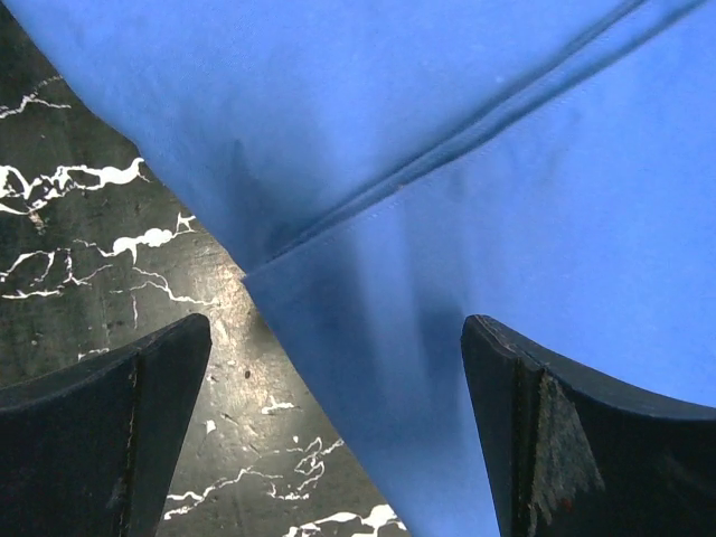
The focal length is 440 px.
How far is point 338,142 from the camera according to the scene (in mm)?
157

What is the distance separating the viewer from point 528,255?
0.161 metres

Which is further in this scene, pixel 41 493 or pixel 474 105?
pixel 474 105

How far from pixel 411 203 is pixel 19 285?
0.191 metres

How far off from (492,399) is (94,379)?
0.310 ft

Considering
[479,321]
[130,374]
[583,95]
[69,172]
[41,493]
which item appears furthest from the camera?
[69,172]

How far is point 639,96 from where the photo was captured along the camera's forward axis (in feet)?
0.510

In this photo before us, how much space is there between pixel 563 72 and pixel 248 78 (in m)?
0.113

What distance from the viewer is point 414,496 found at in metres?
0.168

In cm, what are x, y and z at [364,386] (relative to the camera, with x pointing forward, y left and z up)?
(16.0, -0.2, -4.1)

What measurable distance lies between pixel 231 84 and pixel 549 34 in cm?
11.7

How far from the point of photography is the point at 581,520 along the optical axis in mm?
77

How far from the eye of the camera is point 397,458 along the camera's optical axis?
0.541ft

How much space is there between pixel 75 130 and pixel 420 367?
0.624 ft

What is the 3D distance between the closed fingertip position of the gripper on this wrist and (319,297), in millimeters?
10

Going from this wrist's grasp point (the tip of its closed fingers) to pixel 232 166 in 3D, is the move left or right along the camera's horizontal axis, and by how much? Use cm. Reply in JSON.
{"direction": "left", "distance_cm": 4.0}

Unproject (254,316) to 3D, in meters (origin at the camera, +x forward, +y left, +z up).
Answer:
(0.214, 0.051, -0.021)

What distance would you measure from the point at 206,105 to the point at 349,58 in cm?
5.6

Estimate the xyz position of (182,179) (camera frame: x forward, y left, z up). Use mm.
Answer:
(177, 71, 38)

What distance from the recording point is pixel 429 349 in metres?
0.160

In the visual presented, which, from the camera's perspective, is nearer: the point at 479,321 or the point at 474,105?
the point at 479,321

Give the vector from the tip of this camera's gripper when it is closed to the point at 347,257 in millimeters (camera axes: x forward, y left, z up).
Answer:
(2, -4, 22)

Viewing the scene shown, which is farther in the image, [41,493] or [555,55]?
[555,55]

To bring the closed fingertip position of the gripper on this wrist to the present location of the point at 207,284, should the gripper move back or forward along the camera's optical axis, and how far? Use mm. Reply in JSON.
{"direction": "forward", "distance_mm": 63}

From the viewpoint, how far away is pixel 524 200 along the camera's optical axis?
6.26 inches

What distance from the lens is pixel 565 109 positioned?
0.155m

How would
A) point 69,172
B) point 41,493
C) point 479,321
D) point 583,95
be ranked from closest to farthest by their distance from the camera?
point 41,493, point 479,321, point 583,95, point 69,172
